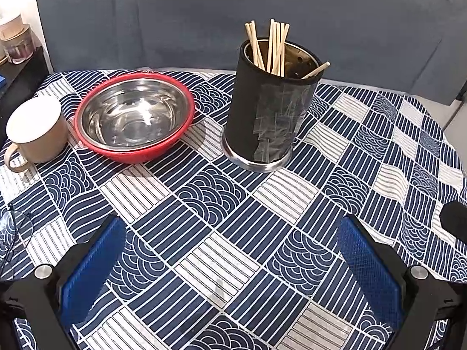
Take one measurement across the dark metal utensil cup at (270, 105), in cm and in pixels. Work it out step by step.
Actual span ≈ 9.6 cm
Edge pixels: (232, 98), (305, 113)
Apparent span = √((305 − 232)² + (113 − 98)²) = 75 px
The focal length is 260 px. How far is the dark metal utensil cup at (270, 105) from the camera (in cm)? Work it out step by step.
Distance from the camera = focal length × actual span / apparent span = 260 × 9.6 / 75 = 33.3 cm
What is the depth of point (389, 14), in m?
0.436
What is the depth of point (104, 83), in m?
0.386
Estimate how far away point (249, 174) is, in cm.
38.1
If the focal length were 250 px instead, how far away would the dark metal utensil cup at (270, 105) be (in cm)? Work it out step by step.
Distance from the camera = focal length × actual span / apparent span = 250 × 9.6 / 75 = 32.0 cm
